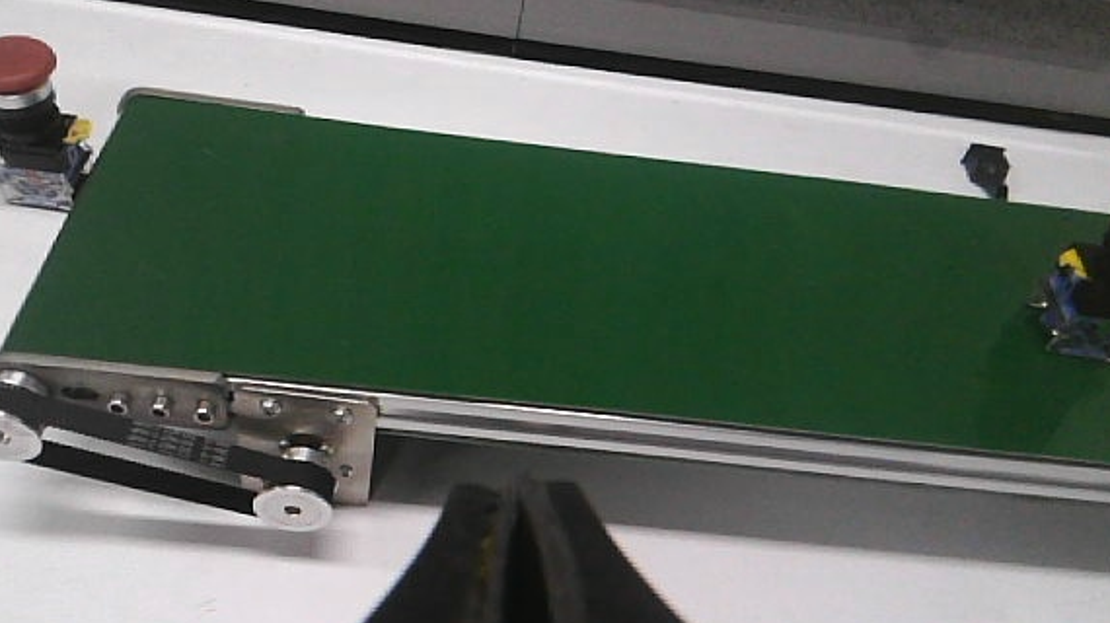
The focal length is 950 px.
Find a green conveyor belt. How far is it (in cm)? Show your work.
Position in the image: (236, 238)
Endpoints: (67, 222), (1039, 328)
Size in pixels = √((1039 - 67)² + (328 - 222)²) = 978 px
Physical size ≈ 39.1 cm
Depth = focal length · physical size / size in pixels = 950 · 39.1 / 978 = 38.0 cm
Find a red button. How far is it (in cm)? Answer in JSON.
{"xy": [12, 63], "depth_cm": 41.6}
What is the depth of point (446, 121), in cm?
55.3
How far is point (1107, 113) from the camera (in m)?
0.628
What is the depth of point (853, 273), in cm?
40.7
